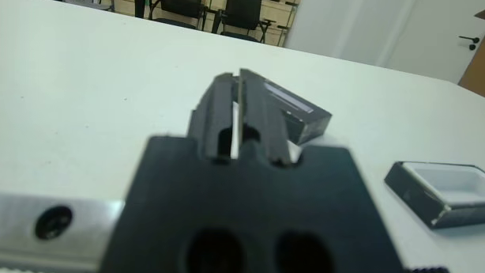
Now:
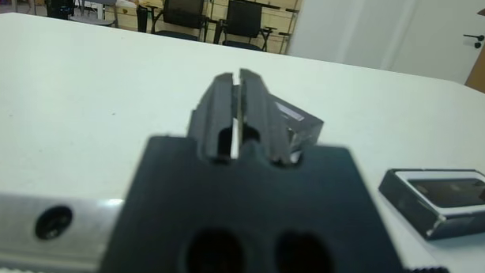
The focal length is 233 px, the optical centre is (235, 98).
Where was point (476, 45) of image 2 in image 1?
[471, 47]
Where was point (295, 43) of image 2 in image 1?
[293, 37]
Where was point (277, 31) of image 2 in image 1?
[276, 24]
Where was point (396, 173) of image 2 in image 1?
[404, 164]
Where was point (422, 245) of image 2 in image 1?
[428, 234]
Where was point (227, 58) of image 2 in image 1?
[230, 48]
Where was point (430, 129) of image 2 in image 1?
[428, 126]
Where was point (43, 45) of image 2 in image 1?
[46, 27]
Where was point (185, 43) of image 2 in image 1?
[184, 31]
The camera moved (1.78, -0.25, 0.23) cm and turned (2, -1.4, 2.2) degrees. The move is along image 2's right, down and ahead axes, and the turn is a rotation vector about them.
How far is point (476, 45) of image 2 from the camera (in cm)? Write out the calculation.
Same point in image 1: (471, 47)
Lens distortion: too large to triangulate
Depth by eye ≈ 178.2 cm
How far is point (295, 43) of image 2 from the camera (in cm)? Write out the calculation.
Same point in image 1: (293, 37)
Lens distortion: small
Without the rotation = (293, 37) rotated by (-2, 1.4, -2.2) degrees = (296, 43)
Shift in x = 296 - 295 = 1 px, too small to triangulate
Depth by eye ≈ 279.6 cm
